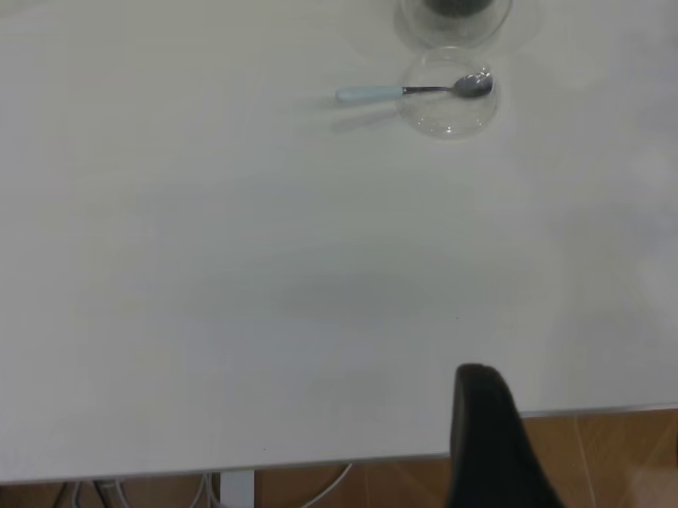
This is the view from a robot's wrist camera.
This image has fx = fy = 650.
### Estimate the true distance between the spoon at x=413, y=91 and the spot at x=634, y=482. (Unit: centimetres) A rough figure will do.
approx. 96 centimeters

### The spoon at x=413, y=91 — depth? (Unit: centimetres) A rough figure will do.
approx. 57 centimeters

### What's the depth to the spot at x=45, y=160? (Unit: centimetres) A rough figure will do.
approx. 55 centimeters

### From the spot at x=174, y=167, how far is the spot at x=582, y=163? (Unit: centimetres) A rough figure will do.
approx. 34 centimeters

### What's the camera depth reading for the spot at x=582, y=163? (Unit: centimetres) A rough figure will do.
approx. 54 centimeters

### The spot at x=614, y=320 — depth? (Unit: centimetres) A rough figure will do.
approx. 48 centimeters

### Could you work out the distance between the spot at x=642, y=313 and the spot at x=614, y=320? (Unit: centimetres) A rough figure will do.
approx. 2 centimeters

